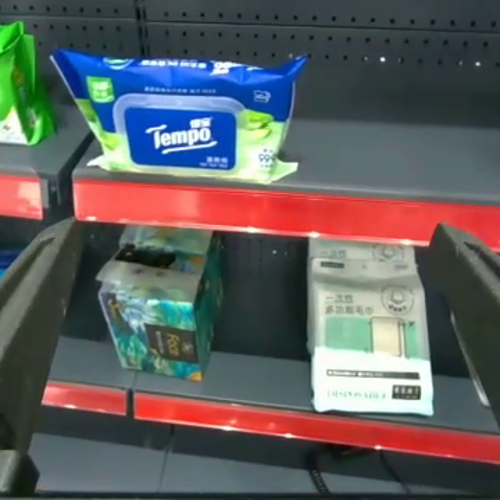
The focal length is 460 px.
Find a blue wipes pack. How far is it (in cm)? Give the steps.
Position in the image: (186, 117)
Edge pixels: (83, 114), (287, 120)
Span in the image = sqrt((287 - 83)^2 + (120 - 114)^2) = 204 px
Real span ≈ 17.8 cm
Depth = focal length * real span / span in the image = 460 * 17.8 / 204 = 40.1 cm
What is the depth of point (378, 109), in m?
0.540
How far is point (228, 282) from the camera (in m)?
0.832
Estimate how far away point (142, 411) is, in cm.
69.3
